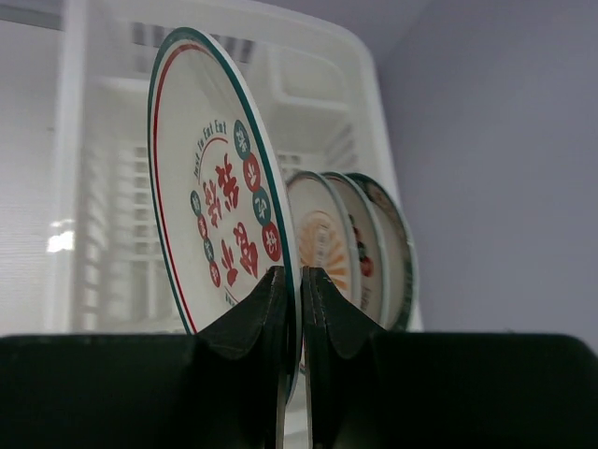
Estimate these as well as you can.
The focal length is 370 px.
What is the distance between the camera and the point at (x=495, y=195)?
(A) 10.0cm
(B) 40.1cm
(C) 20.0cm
(B) 40.1cm

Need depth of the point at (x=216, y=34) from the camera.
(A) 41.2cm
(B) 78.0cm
(A) 41.2cm

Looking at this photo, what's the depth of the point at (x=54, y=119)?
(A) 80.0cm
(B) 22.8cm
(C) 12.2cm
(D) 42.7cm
(D) 42.7cm

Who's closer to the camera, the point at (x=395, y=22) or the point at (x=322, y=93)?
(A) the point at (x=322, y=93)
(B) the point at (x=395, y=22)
(A) the point at (x=322, y=93)

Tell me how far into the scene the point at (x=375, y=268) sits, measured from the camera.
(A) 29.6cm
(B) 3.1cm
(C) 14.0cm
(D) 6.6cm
(A) 29.6cm

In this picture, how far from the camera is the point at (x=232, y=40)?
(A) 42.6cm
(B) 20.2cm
(A) 42.6cm

